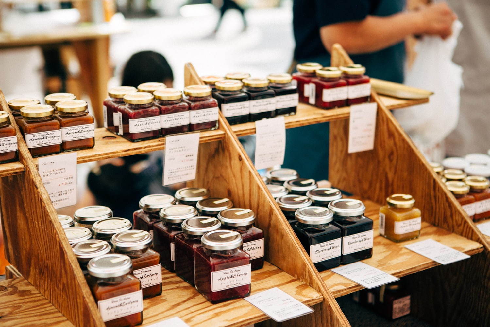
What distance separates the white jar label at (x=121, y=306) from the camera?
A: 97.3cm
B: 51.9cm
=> A
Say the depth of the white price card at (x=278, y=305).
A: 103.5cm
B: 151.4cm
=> A
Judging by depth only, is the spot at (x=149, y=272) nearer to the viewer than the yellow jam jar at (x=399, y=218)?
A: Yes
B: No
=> A
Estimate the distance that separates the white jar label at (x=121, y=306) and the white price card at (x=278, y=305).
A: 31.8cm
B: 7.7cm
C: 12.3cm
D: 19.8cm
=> D
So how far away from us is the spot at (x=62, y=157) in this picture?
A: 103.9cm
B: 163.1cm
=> A
